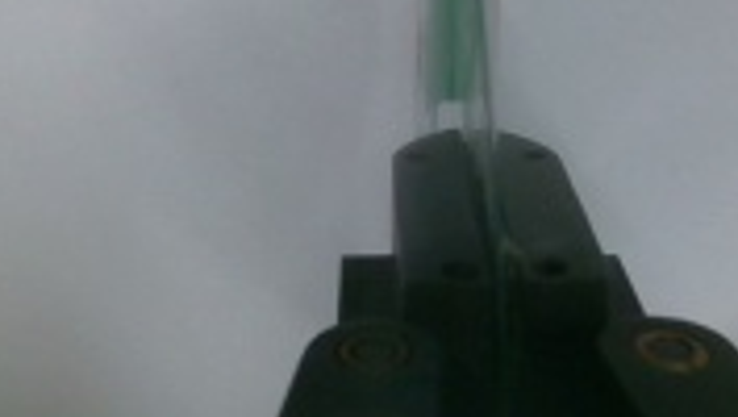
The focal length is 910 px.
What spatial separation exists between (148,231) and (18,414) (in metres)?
0.088

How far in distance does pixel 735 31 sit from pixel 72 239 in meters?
0.233

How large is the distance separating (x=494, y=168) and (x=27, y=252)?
0.256 m

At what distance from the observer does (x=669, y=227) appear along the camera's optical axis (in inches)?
11.36

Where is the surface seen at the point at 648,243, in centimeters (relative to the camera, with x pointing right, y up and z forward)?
(9.0, -1.1, 29.0)

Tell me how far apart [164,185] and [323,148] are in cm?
5.8

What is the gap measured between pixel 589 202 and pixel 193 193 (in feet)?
0.436

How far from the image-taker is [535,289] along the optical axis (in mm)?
83

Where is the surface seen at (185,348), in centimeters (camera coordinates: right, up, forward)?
(-6.4, -4.9, 32.4)

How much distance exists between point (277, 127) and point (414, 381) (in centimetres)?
23.9

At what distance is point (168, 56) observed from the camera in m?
0.307

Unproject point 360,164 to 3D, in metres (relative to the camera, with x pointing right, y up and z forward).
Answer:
(-0.003, 0.015, 0.301)

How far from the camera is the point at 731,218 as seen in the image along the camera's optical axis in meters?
0.285

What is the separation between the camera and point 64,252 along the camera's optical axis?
32.6 centimetres

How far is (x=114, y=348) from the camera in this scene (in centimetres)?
32.8

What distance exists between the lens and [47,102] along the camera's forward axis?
0.317m

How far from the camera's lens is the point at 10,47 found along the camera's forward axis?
317 mm

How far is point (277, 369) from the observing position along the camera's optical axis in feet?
1.046
